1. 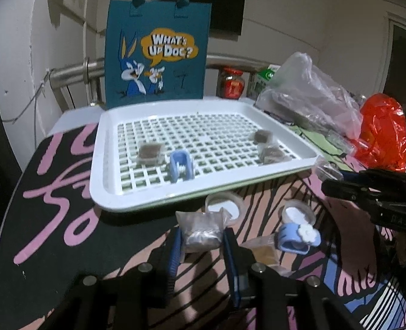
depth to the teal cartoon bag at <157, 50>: 39.1 cm.
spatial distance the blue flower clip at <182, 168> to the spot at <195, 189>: 4.5 cm.
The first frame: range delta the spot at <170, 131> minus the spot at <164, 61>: -10.6 cm.
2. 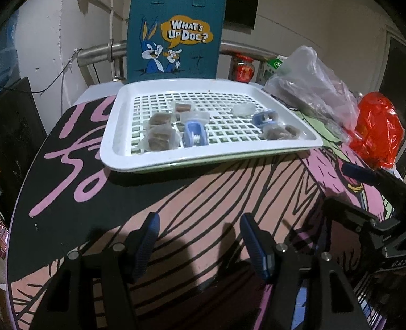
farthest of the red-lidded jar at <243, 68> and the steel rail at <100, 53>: The red-lidded jar.
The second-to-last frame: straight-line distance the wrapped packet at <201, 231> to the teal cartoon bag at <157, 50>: 44.7 cm.
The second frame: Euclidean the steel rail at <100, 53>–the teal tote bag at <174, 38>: 23.5 cm.
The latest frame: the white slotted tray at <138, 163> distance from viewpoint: 13.3 cm.
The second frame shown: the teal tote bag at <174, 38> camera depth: 34.1 cm.
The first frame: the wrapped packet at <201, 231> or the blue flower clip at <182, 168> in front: The wrapped packet.
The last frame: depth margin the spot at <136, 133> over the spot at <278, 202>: 3.8 cm.
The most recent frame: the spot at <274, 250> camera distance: 7.3 cm.
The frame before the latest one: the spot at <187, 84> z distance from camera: 46.4 cm.
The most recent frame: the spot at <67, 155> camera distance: 17.2 cm.
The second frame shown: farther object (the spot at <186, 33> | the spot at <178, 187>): The spot at <186, 33>.
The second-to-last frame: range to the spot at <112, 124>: 30.8 cm.
